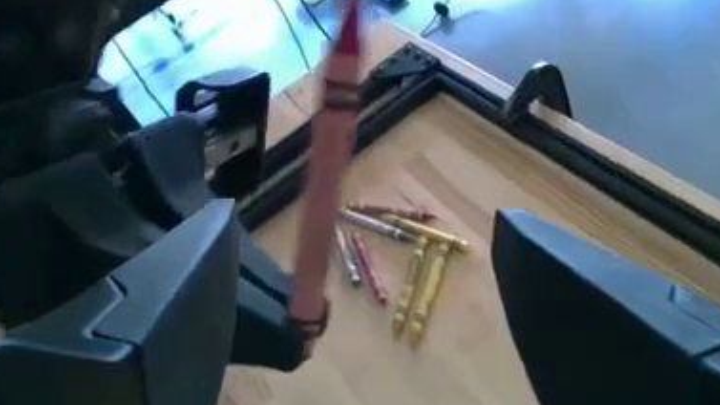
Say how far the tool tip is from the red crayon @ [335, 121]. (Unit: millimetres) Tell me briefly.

Around 30 mm to the red crayon @ [335, 121].

